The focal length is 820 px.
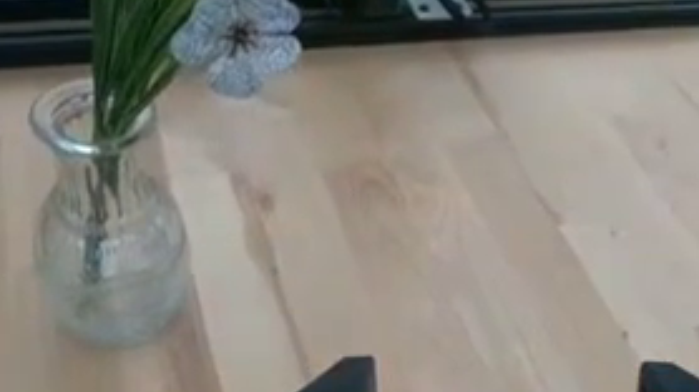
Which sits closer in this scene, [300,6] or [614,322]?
[614,322]

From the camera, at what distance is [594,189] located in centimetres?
55.8

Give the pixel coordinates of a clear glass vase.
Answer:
[111,245]

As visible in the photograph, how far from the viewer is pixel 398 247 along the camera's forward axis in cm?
49.9

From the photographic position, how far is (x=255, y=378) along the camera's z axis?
16.66 inches

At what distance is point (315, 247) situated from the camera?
492 mm

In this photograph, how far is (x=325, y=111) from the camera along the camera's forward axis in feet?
1.916

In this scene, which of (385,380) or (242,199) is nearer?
(385,380)

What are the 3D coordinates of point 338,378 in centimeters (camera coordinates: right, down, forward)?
(-0.1, 2.2, 9.7)

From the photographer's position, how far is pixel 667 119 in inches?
24.68

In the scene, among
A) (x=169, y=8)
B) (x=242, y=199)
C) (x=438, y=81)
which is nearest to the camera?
(x=169, y=8)

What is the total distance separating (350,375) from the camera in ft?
0.321

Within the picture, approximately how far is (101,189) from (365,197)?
20.0 centimetres

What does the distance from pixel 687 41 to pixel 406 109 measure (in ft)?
0.983

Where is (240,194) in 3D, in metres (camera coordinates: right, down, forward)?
(-0.066, 0.000, 0.516)

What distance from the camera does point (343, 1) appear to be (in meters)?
0.642

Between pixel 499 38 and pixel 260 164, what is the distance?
255mm

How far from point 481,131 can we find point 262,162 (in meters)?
0.161
